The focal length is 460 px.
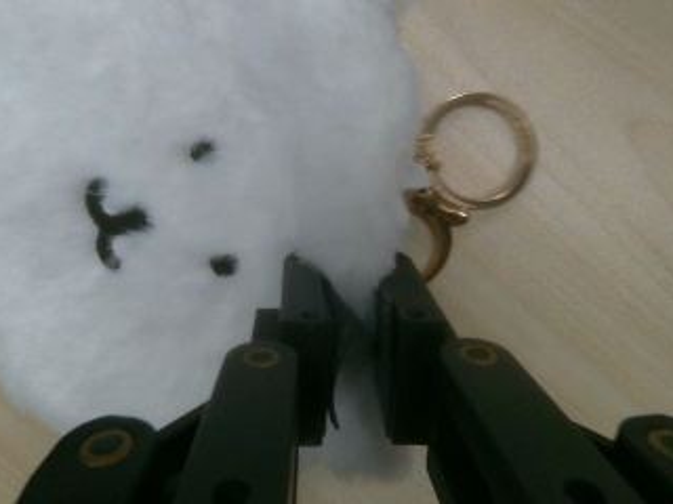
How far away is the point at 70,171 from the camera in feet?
0.399

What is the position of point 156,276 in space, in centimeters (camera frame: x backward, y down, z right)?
(-13.1, 0.7, -5.3)

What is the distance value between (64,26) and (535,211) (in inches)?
5.62

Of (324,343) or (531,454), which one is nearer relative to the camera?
(531,454)

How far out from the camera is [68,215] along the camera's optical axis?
12.7 cm

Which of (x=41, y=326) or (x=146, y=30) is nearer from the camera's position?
(x=146, y=30)

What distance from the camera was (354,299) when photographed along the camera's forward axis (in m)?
0.095

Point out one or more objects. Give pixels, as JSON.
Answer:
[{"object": "gold key ring", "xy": [476, 148]}]

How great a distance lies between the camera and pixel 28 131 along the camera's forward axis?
118 millimetres

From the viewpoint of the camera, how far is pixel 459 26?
139mm

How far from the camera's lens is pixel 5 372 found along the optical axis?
0.482ft

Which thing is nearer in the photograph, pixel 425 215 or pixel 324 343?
pixel 324 343

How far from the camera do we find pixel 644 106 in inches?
5.60

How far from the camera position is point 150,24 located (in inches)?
4.17

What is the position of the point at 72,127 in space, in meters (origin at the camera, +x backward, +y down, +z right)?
(-0.117, -0.034, -0.071)

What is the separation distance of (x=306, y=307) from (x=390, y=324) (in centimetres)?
1.5

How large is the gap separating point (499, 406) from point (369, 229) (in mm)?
45

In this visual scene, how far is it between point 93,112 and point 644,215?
164 millimetres
